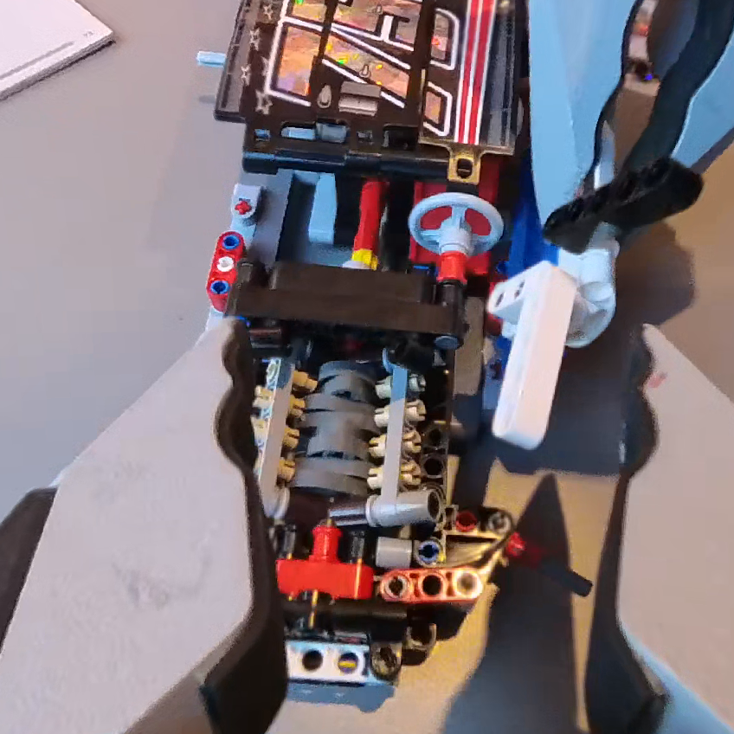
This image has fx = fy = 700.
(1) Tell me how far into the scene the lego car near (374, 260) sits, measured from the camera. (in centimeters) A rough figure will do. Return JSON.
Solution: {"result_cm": 18}
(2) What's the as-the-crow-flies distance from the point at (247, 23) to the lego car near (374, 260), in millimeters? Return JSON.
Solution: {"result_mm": 67}
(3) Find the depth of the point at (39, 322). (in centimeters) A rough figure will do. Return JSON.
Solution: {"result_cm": 22}
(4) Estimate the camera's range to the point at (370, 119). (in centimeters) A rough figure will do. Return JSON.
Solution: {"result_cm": 17}
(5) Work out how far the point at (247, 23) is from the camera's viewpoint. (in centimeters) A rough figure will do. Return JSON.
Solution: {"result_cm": 18}
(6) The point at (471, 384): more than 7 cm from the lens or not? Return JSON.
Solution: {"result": true}
